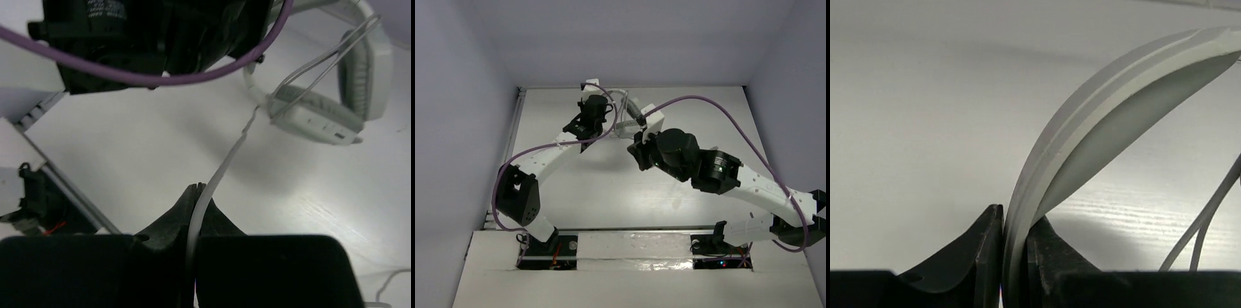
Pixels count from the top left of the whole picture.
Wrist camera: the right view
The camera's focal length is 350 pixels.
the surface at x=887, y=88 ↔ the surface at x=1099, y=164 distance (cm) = 33.7
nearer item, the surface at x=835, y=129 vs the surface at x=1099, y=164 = surface at x=1099, y=164
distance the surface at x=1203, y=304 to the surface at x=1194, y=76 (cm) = 9.5
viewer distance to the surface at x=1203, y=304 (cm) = 3.1
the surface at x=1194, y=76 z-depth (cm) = 11.2
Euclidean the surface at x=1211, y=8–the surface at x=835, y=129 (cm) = 46.2
